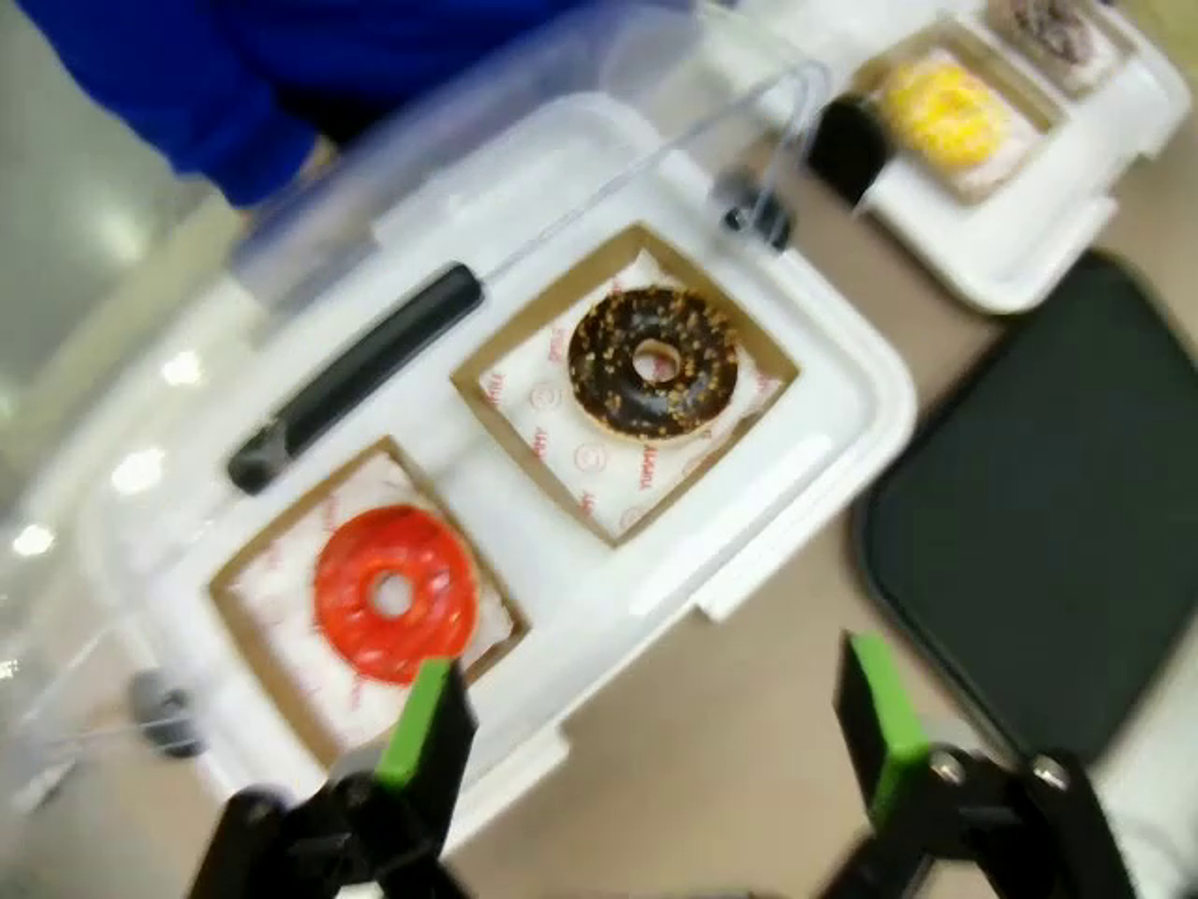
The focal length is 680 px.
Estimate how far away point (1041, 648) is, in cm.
35.2
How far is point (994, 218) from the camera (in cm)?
40.7
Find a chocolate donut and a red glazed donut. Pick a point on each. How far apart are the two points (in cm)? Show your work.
Chocolate donut: at (671, 323), depth ≈ 36.2 cm
Red glazed donut: at (388, 542), depth ≈ 32.7 cm
Difference in the image plane ≈ 18.5 cm
Depth difference = 36.2 - 32.7 = 3.5 cm
Distance = sqrt(difference in the image plane^2 + depth difference^2) = sqrt(18.5^2 + 3.5^2) = 18.8 cm
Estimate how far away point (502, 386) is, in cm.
38.2
